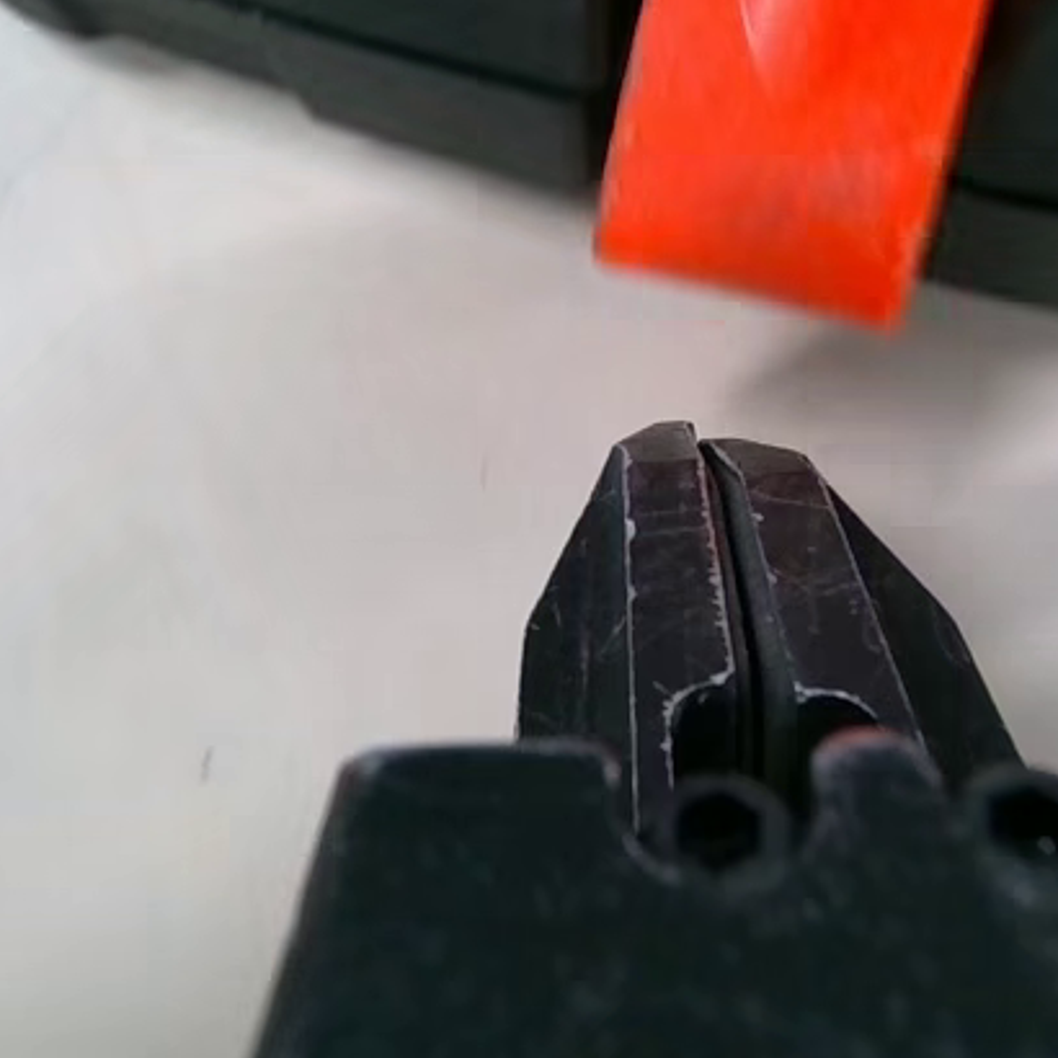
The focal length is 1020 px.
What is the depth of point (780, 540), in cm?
7.9
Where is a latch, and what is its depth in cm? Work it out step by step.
Position in the image: (798, 70)
Endpoints: (637, 29), (963, 106)
Size in pixels = sqrt((963 - 637)^2 + (106 - 29)^2) = 335 px
Physical size: about 2.7 cm
Depth = focal length * physical size / size in pixels = 1020 * 2.7 / 335 = 8.2 cm
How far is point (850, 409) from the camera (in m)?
0.13
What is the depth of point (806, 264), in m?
0.09
